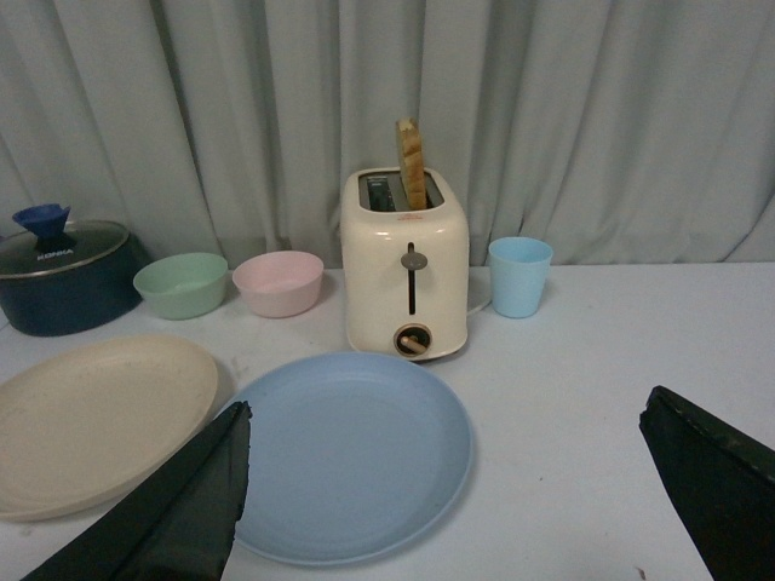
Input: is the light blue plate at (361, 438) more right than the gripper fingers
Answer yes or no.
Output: no
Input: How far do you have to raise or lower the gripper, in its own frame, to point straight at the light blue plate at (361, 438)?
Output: 257mm down.
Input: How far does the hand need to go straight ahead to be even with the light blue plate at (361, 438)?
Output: Approximately 234mm.
